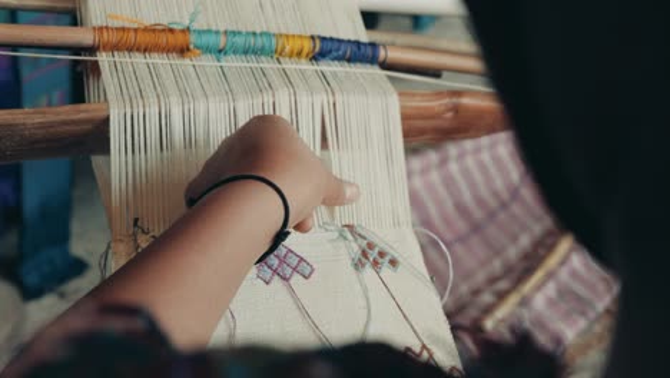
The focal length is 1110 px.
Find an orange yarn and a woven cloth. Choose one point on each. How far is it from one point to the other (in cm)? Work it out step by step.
Orange yarn: pixel (142, 39), depth ≈ 86.8 cm
Woven cloth: pixel (341, 298), depth ≈ 84.2 cm
Offset across the image ≈ 25.3 cm
Depth offset = 86.8 − 84.2 = 2.6 cm
Total distance = √(offset across the image² + depth offset²) = √(25.3² + 2.6²) = 25.4 cm
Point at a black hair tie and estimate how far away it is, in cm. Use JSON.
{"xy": [269, 183], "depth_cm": 76.8}
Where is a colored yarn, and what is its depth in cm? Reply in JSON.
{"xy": [234, 43], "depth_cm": 89.3}
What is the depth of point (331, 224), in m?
0.885
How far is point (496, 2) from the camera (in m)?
0.485
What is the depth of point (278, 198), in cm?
77.0
